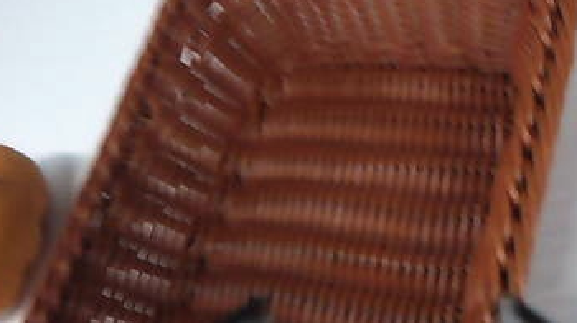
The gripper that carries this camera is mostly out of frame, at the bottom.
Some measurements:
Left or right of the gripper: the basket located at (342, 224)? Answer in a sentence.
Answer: Pretty sure it's left.
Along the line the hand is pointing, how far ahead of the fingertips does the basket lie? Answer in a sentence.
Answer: That'd be 185 millimeters.
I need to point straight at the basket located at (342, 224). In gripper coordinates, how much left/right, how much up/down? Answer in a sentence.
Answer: It's 19 millimeters to the left and 69 millimeters down in the gripper's frame.
